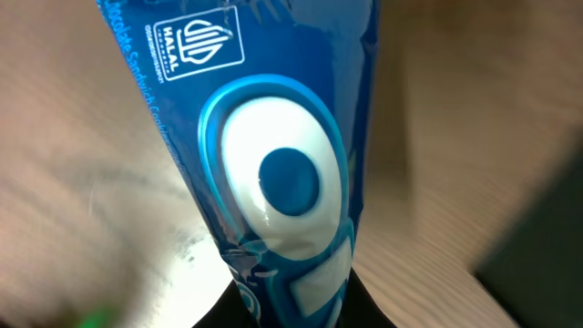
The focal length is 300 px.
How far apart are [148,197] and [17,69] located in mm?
119

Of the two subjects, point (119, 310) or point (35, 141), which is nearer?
point (35, 141)

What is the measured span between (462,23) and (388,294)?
0.203 m

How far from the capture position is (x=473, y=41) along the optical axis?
18.7 cm

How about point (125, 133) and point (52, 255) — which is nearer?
point (125, 133)

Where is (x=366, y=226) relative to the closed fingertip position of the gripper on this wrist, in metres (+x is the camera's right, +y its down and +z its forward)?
(0.056, 0.013, 0.126)

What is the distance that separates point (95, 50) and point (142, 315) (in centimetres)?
21.0

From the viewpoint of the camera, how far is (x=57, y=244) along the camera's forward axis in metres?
0.232

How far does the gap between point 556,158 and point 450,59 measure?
0.347 feet

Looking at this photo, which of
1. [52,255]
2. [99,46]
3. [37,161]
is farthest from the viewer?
[52,255]

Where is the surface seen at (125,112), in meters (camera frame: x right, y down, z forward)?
(-0.117, -0.036, 0.203)

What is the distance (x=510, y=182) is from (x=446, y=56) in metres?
0.103

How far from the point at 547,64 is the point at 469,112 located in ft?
0.181

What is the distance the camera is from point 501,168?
0.208 meters

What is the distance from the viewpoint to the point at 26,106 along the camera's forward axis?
0.203m

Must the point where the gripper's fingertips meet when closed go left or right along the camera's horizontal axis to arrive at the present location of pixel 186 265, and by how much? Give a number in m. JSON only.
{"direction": "left", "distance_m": 0.084}

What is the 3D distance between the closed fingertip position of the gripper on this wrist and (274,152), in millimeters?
57

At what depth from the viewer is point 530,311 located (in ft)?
0.782

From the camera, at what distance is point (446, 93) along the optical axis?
0.196 meters

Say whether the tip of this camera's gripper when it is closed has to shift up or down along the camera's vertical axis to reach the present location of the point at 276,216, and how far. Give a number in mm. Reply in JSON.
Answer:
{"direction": "up", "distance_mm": 25}

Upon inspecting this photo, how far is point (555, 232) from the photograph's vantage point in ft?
0.722

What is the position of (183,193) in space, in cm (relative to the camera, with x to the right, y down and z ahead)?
(-8.1, 2.1, 21.8)

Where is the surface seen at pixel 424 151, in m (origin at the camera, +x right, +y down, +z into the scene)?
(0.091, -0.009, 0.206)

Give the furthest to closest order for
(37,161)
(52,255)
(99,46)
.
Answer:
(52,255), (37,161), (99,46)

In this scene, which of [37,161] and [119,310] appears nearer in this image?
[37,161]

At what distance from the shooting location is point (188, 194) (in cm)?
21.8

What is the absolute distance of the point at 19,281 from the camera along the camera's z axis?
0.241 m
